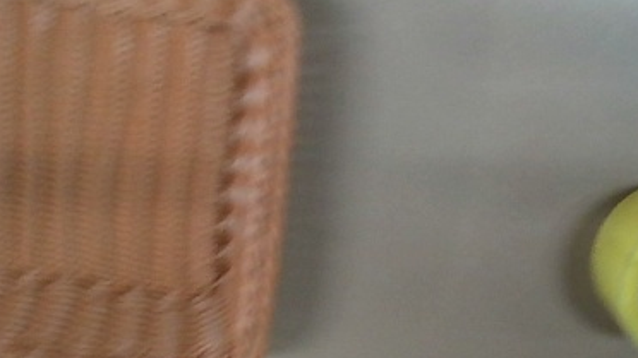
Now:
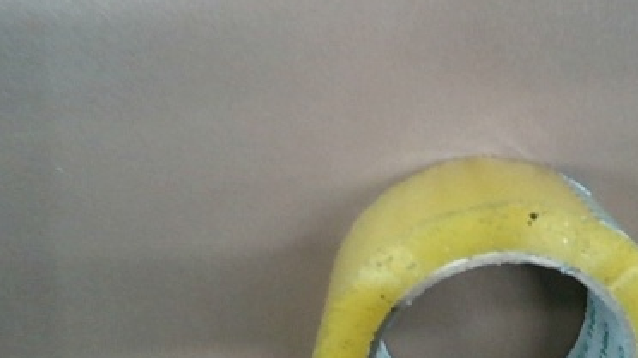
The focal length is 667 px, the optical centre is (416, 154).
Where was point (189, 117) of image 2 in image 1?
[547, 148]
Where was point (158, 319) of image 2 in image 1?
[509, 252]
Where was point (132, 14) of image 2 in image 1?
[530, 96]
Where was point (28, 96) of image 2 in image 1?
[469, 133]
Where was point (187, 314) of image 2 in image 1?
[525, 250]
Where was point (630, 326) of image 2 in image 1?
out of view
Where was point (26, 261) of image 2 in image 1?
[448, 217]
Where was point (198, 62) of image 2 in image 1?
[557, 122]
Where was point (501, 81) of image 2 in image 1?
out of view
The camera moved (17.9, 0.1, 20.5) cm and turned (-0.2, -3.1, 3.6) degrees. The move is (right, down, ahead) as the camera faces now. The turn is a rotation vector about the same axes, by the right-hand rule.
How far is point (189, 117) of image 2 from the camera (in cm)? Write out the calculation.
In image 1: (547, 148)
Lens distortion: small
Without the rotation = (547, 148) rotated by (0.2, 3.1, -3.6) degrees = (584, 136)
Shift in x = 584 − 189 = 395 px
Pixels from centre = 584 − 416 = 168 px
Depth = (focal length × move right − pixels from centre × move ahead) ÷ shift = (667 × 17.9 − 168 × 20.5) ÷ 395 = (11939.3 − 3444) ÷ 395 = 8495.3 ÷ 395 = 21.5 cm
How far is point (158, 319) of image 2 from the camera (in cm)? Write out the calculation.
In image 1: (509, 252)
Lens distortion: small
Without the rotation = (509, 252) rotated by (0.2, 3.1, -3.6) degrees = (552, 243)
Shift in x = 552 − 158 = 394 px
Pixels from centre = 552 − 416 = 136 px
Depth = (focal length × move right − pixels from centre × move ahead) ÷ shift = (667 × 17.9 − 136 × 20.5) ÷ 394 = (11939.3 − 2788) ÷ 394 = 9151.3 ÷ 394 = 23.2 cm
